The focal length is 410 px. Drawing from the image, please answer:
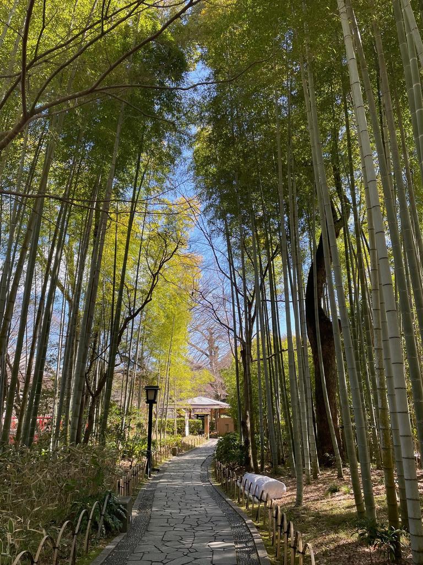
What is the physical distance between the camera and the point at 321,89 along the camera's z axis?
5.09 meters

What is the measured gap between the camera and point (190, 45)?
15.4ft

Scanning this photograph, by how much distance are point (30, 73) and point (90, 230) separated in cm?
286

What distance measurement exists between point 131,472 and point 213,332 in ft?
27.0

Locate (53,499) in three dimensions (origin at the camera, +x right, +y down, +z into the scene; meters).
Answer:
(-1.32, 1.81, 3.42)

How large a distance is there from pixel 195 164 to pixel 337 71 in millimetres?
3105

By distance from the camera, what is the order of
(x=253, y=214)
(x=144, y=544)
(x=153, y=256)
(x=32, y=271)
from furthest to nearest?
(x=153, y=256), (x=253, y=214), (x=32, y=271), (x=144, y=544)

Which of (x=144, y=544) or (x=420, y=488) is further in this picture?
(x=420, y=488)

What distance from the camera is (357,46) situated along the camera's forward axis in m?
3.08

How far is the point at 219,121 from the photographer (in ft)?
20.3

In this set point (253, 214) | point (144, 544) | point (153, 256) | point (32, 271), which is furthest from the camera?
point (153, 256)

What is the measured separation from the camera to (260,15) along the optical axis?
3779 mm

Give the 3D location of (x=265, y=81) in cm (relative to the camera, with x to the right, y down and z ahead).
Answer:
(57, -212, 432)

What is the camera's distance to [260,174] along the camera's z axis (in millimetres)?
6223

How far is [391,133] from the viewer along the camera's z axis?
121 inches

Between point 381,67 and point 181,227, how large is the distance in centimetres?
545

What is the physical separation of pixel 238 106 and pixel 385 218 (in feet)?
9.38

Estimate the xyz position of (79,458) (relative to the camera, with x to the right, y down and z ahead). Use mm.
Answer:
(-1345, 1781, 4148)

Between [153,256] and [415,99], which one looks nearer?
[415,99]

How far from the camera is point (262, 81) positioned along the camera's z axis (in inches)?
170

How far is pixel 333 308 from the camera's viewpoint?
145 inches

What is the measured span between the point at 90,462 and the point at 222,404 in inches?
535

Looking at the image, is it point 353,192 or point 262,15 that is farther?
point 353,192
